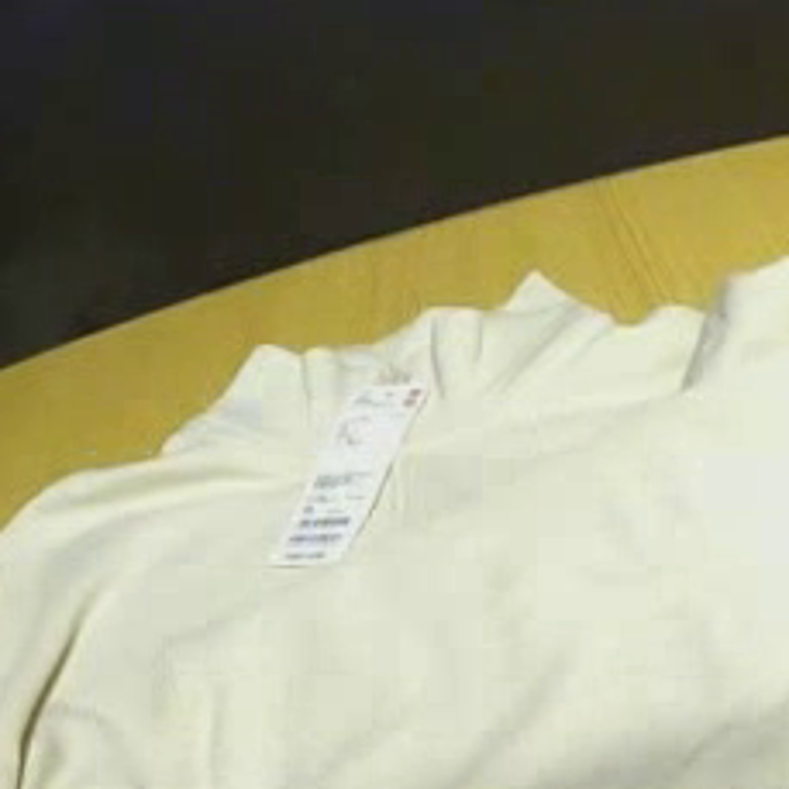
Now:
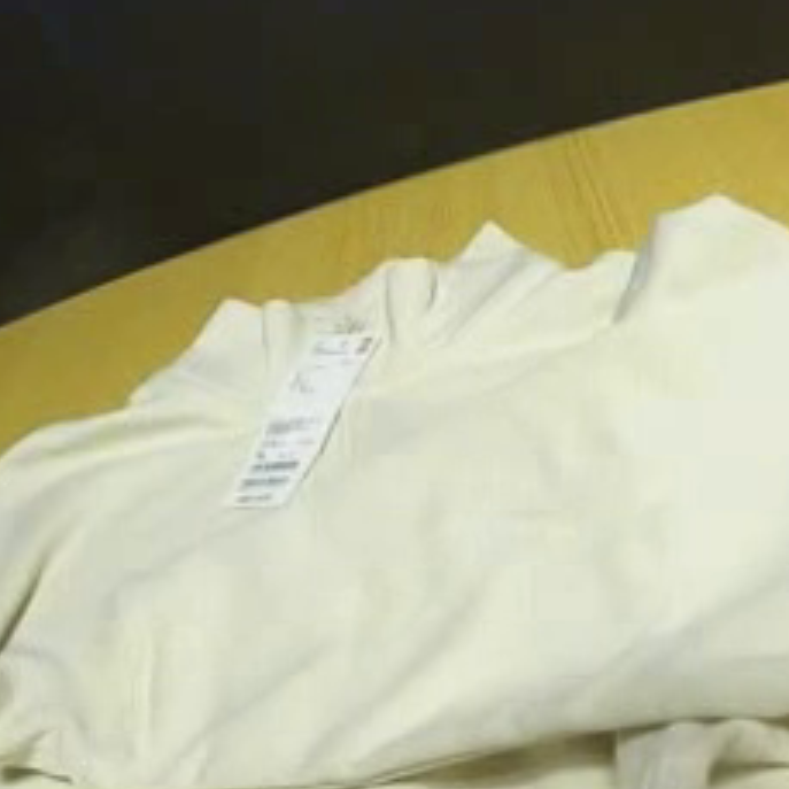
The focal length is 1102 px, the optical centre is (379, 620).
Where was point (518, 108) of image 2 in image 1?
[554, 152]
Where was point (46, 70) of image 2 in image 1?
[77, 101]
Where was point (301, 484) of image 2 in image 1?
[356, 540]
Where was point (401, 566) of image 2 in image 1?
[476, 631]
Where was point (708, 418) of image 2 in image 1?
out of view
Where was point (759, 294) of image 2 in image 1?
out of view
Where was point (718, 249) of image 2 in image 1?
out of view
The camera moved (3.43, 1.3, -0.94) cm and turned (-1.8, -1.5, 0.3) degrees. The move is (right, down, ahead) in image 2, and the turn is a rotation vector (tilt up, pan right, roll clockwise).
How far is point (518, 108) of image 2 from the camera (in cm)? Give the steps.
Same point in image 1: (554, 152)
Lens distortion: too large to triangulate
Depth ≈ 58.2 cm
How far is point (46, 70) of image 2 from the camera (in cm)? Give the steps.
Same point in image 1: (77, 101)
Lens distortion: too large to triangulate
Depth ≈ 52.2 cm
